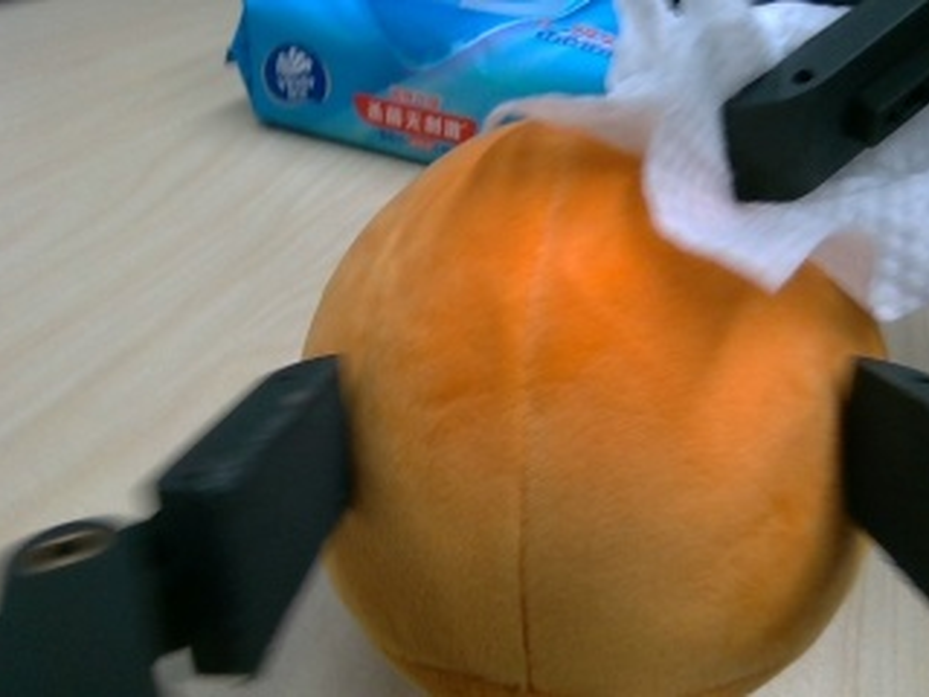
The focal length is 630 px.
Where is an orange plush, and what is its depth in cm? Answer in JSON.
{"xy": [593, 544], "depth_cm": 8.1}
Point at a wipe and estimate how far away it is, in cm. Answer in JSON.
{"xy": [901, 225], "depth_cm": 10.3}
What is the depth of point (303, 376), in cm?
8.2
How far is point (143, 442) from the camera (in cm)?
18.1
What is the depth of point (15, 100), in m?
0.318
